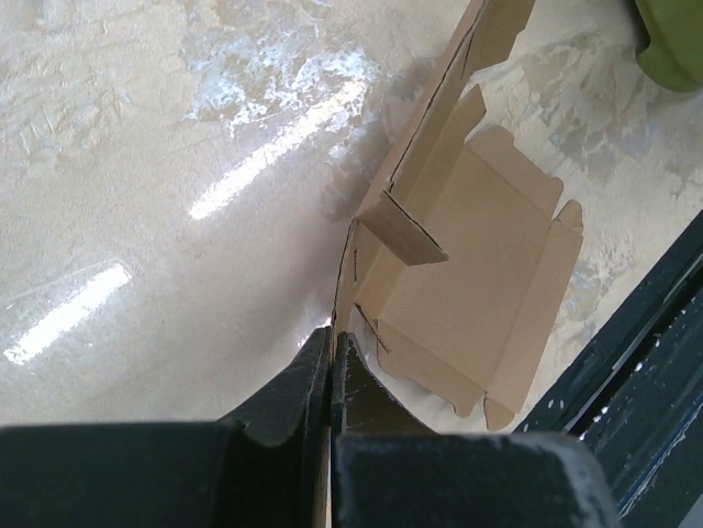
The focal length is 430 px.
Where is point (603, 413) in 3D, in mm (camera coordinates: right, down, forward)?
(171, 101, 296)

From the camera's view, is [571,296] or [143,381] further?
[571,296]

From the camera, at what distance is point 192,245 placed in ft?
0.714

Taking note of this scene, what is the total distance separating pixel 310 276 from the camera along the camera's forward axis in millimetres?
236

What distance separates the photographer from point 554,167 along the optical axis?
283 mm

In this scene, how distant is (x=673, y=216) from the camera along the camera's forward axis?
0.316 metres

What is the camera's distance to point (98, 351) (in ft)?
0.674

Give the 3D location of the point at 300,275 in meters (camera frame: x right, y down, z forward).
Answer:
(-0.032, 0.004, 0.234)

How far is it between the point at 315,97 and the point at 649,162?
0.810 ft

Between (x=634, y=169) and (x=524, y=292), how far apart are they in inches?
5.09

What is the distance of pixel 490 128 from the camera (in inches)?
10.54

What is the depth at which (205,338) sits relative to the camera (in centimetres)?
22.0

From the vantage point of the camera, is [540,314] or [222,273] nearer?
[222,273]

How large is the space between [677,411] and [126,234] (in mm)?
382

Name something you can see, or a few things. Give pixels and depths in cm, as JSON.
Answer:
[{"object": "paper box", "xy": [472, 275], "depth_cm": 26.0}]

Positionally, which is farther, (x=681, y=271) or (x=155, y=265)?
(x=681, y=271)

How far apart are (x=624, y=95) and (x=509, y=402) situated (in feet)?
0.751

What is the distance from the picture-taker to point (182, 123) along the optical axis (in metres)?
0.215
